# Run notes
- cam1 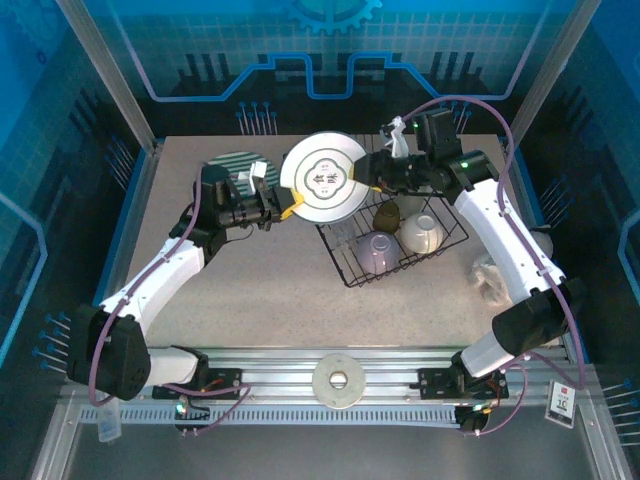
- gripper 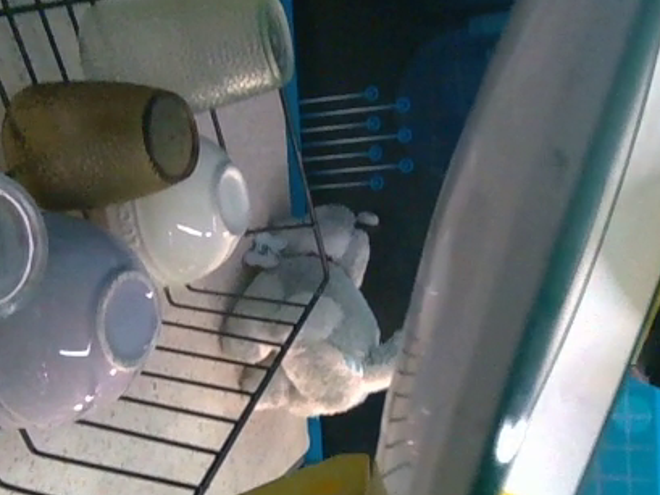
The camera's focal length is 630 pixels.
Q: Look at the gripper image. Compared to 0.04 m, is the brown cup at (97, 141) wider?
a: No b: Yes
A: b
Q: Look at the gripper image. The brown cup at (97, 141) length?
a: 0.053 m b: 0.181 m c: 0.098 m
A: c
